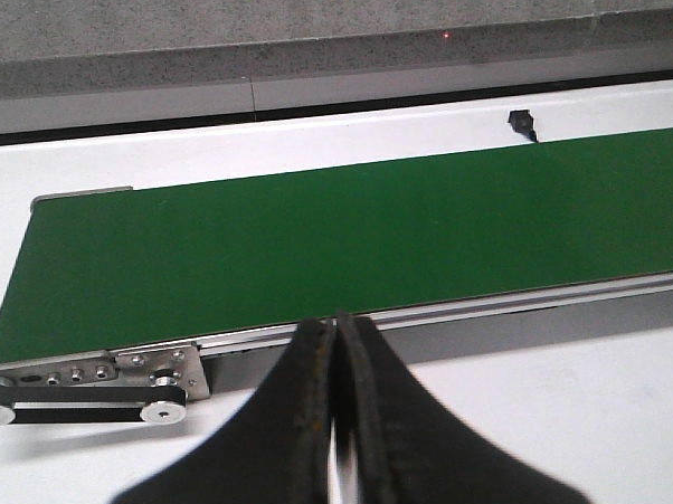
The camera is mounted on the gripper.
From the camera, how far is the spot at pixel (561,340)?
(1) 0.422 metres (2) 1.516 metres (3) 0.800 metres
(1)

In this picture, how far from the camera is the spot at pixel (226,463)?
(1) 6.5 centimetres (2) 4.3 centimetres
(1)

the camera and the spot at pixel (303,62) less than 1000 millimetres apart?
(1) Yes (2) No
(1)

